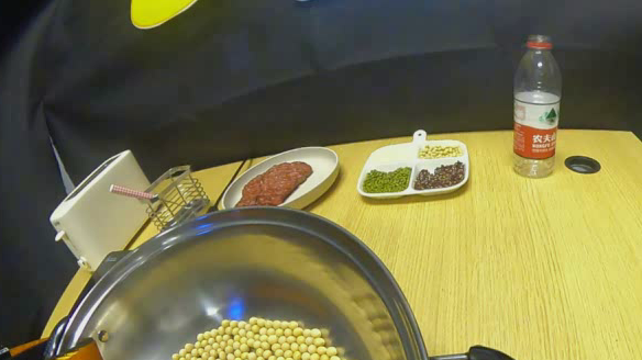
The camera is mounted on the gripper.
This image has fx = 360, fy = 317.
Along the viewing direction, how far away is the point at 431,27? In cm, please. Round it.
54cm
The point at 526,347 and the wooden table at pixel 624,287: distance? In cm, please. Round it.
13cm
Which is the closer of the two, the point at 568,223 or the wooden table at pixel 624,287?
The wooden table at pixel 624,287
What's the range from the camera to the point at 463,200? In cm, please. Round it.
43cm
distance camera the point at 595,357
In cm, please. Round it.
18cm
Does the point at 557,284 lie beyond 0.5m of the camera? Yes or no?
No
